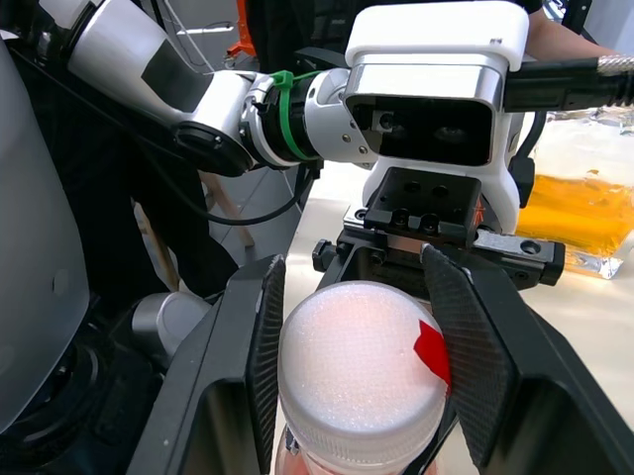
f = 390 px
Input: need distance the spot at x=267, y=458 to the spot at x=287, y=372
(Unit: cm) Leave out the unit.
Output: 2.0
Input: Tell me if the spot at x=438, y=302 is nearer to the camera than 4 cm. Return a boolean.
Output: false
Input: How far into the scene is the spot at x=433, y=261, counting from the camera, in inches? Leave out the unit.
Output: 3.7
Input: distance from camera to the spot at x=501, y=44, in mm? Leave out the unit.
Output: 95
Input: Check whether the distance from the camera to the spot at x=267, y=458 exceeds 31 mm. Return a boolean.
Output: true
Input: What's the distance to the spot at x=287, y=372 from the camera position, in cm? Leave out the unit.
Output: 8.5
